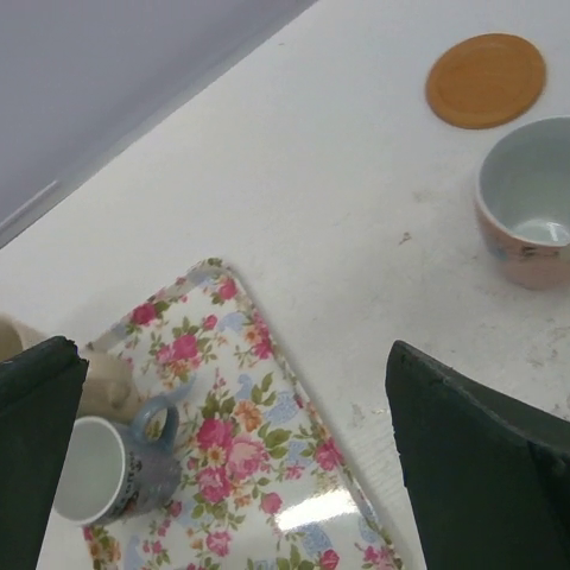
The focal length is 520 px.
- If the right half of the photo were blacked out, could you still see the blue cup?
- yes
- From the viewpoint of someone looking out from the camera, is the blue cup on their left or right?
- left
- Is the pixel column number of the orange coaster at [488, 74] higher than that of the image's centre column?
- yes
